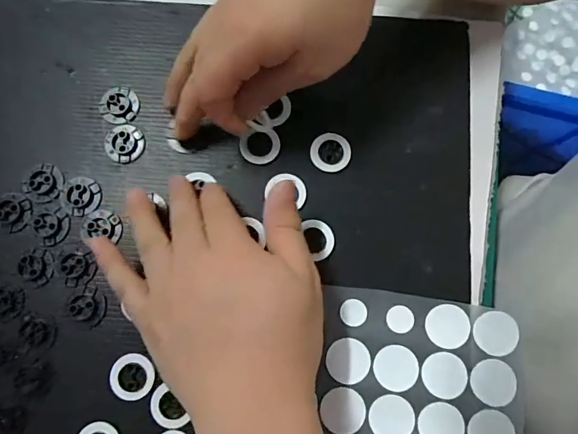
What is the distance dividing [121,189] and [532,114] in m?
0.518

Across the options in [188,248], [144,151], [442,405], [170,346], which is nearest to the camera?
[170,346]

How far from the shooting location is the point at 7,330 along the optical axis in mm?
274

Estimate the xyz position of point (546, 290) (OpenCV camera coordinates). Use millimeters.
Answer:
(176, 50, 283)

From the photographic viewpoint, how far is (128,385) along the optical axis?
0.266m

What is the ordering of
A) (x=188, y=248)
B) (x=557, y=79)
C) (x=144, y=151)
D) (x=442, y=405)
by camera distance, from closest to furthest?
(x=188, y=248)
(x=442, y=405)
(x=144, y=151)
(x=557, y=79)

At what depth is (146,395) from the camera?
26.5 centimetres

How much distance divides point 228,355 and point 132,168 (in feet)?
0.549

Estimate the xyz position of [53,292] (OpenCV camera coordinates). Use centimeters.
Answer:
(-15.8, 5.1, 27.9)

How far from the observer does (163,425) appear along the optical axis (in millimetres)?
262

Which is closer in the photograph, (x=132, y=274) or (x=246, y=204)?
(x=132, y=274)

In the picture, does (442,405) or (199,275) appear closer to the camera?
(199,275)

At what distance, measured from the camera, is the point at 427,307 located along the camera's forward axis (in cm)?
27.3

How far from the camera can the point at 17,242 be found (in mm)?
285

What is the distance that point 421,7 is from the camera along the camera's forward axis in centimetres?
32.1

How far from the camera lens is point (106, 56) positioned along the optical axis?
316 mm

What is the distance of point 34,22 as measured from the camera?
0.318 meters

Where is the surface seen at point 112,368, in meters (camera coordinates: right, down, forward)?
(-0.115, 0.098, 0.269)

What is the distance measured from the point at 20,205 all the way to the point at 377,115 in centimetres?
26.3

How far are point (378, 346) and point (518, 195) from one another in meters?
0.287

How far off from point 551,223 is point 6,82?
1.416ft

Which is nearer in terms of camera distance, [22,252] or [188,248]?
[188,248]

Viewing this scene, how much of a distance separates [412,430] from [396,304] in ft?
0.253
